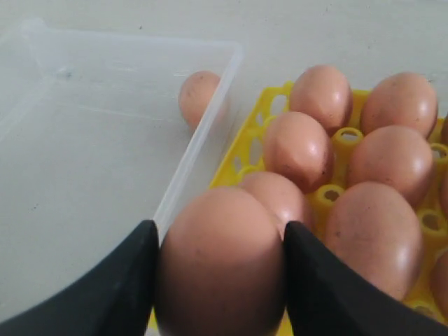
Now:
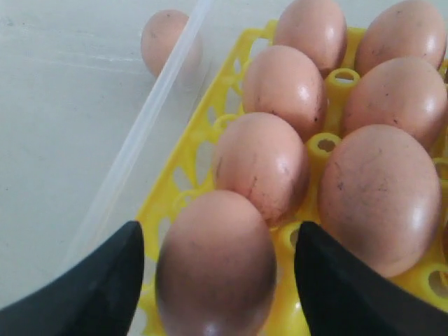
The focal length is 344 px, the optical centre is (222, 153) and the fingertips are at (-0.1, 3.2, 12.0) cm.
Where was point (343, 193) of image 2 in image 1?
[340, 240]
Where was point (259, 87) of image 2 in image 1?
[275, 145]
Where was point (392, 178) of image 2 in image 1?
[380, 229]
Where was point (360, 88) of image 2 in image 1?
[360, 149]
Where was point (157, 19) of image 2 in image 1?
[192, 80]
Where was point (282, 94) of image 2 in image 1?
[294, 152]
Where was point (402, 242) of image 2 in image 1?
[389, 282]
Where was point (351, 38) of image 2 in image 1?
[356, 100]
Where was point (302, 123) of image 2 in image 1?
[312, 175]
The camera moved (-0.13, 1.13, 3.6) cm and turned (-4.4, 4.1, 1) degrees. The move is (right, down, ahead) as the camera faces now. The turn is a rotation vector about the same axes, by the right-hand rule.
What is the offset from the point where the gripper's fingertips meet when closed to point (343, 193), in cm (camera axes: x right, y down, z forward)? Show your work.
In image 1: (340, 240)
Lens distortion: small
Corrected for the turn = (340, 240) rotated by (4.4, -4.1, -1) degrees = (313, 209)
Disparity in x = 313 − 343 = -30 px
Pixels from centre = 313 − 222 = 91 px
Depth = (focal length × move right − pixels from centre × move ahead) / disparity = (344 × (-0.13) − 91 × 3.6) / (-30) = (-44.72 − 327.6) / (-30) = -372.32 / (-30) = 12.4 cm
Right of the camera = (x − centre x) × depth / focal length = (343 − 222) × 12.4 / 344 = 4.4 cm
Down from the camera = (y − centre y) × depth / focal length = (193 − 153) × 12.4 / 344 = 1.4 cm
Offset = (right, down, depth) − fingertips = (4.4, 1.4, 12.4) − (-0.1, 3.2, 12.0) = (4.5, -1.8, 0.4) cm
Between the fingers? maybe
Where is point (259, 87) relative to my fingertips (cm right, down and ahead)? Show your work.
In image 1: (275, 145)
Lens distortion: small
Corrected for the turn = (275, 145) rotated by (4.4, -4.1, -1) degrees = (250, 118)
Disparity in y = 118 − 87 = 31 px
Pixels from centre = 118 − 153 = -35 px
Depth = (focal length × move down − pixels from centre × move ahead) / disparity = (344 × 1.13 − (-35) × 3.6) / 31 = (388.72 − (-126)) / 31 = 514.72 / 31 = 16.6 cm
Right of the camera = (x − centre x) × depth / focal length = (259 − 222) × 16.6 / 344 = 1.8 cm
Down from the camera = (y − centre y) × depth / focal length = (87 − 153) × 16.6 / 344 = -3.2 cm
Offset = (right, down, depth) − fingertips = (1.8, -3.2, 16.6) − (-0.1, 3.2, 12.0) = (1.9, -6.4, 4.6) cm
Between the fingers? no
